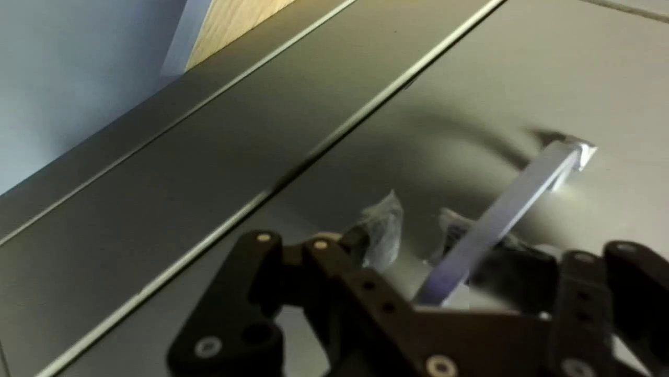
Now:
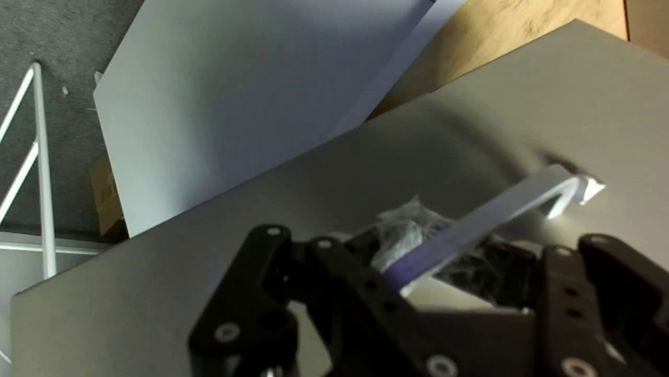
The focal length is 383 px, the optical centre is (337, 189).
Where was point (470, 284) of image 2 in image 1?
on the gripper
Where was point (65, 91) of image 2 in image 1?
out of view
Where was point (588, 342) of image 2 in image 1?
on the gripper
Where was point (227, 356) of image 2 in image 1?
on the gripper
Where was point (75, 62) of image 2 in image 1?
out of view
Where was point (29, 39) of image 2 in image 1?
out of view
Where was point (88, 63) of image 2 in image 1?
out of view
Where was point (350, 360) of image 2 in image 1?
on the gripper
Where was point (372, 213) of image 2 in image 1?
moved
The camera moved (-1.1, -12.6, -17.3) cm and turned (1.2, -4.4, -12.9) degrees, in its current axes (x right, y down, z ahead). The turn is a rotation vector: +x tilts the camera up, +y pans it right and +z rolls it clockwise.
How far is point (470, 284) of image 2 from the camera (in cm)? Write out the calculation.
Same point in image 1: it moves with the camera, so can't triangulate
Estimated depth ≈ 12.7 cm
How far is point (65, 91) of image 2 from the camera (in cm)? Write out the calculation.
Same point in image 1: out of view, so can't triangulate
Estimated depth ≈ 95.4 cm
